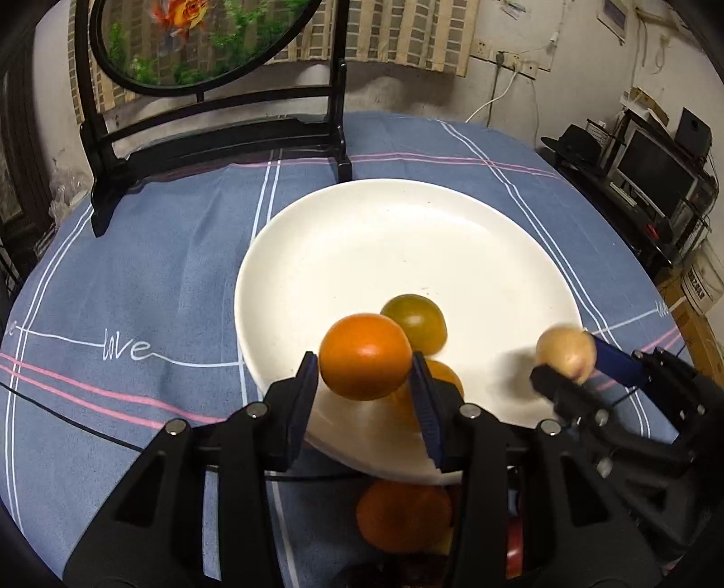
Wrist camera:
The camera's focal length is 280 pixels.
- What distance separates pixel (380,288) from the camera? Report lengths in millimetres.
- 206 millimetres
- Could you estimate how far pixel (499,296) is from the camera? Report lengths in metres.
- 0.210 metres
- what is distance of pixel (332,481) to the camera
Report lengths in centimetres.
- 12.2 centimetres
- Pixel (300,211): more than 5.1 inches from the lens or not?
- Yes
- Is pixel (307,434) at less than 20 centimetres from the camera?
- Yes
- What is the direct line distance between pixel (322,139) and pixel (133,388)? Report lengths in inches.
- 13.2 inches
